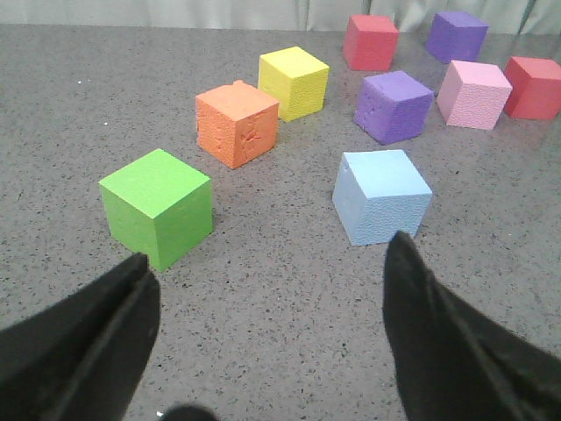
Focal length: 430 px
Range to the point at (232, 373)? 29.0 cm
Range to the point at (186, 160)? 45.4 cm
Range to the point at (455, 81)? 54.1 cm
